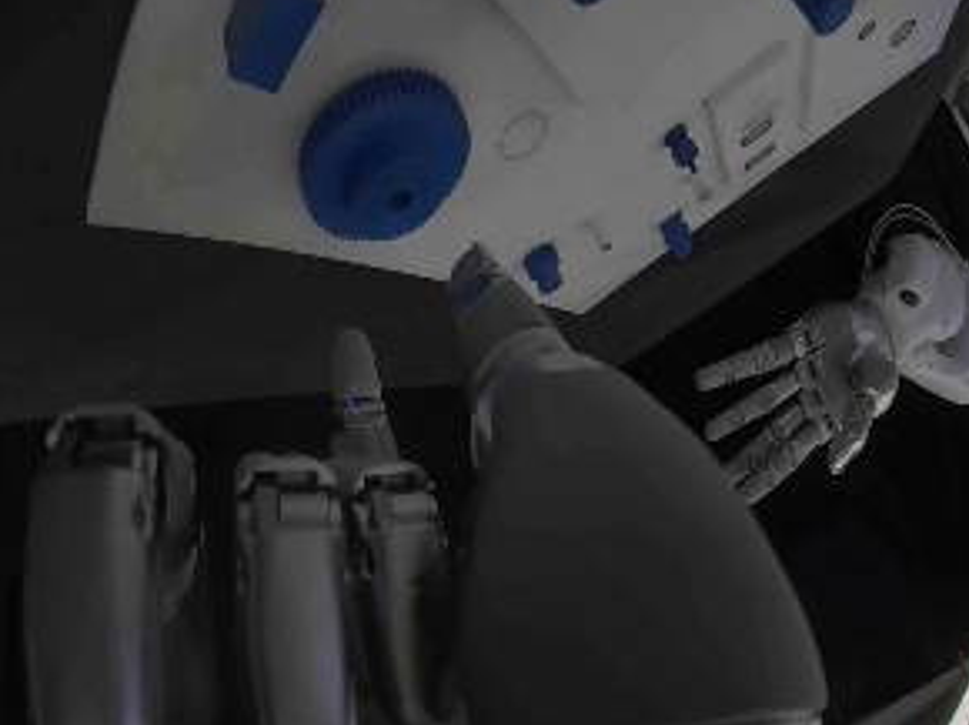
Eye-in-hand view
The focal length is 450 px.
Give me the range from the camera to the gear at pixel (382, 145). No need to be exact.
~13 centimeters.
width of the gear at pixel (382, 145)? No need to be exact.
~6 centimeters.
